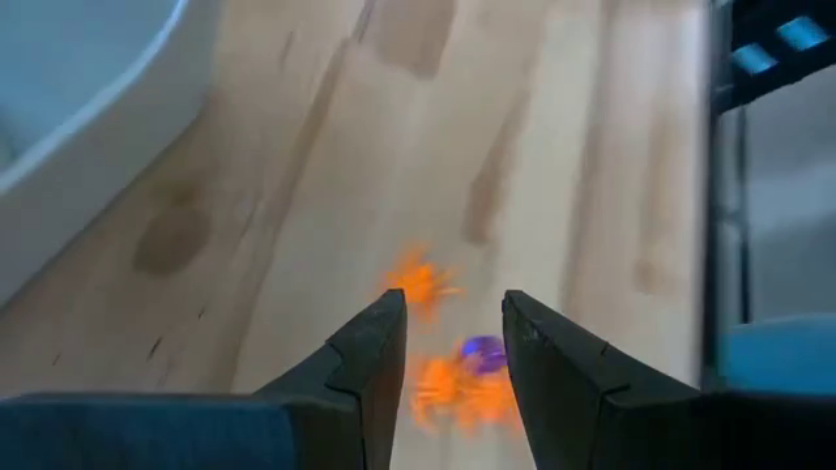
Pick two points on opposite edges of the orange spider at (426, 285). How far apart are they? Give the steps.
True size ≈ 2.2 cm
Opposite edges: (400, 262), (441, 298)
Size in pixels = √((441 − 400)² + (298 − 262)²) = 55 px
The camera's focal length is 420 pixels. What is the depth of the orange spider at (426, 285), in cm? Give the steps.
Distance from the camera = focal length × true size / size in pixels = 420 × 2.2 / 55 = 16.8 cm
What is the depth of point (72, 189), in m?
0.103
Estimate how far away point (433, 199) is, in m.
0.180
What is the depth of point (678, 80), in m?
0.282
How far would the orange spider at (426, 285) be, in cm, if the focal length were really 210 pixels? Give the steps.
Distance from the camera = focal length × true size / size in pixels = 210 × 2.2 / 55 = 8.4 cm
